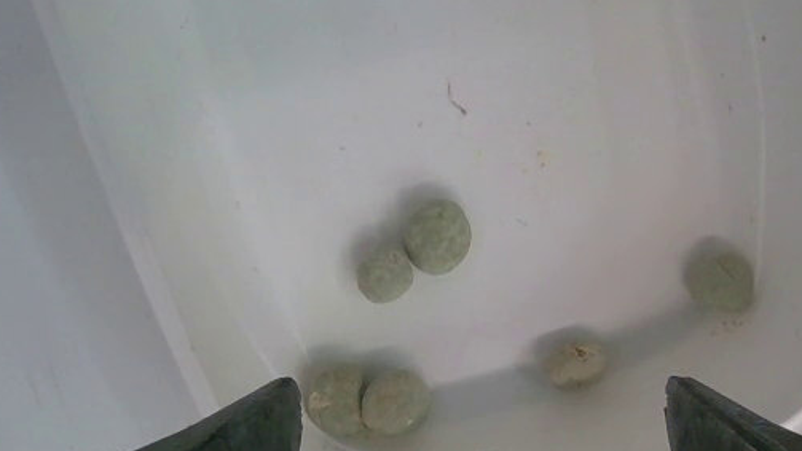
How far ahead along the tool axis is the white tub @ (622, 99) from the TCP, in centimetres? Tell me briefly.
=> 19.8 centimeters or so.
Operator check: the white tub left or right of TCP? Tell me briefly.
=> From what I can see, right.
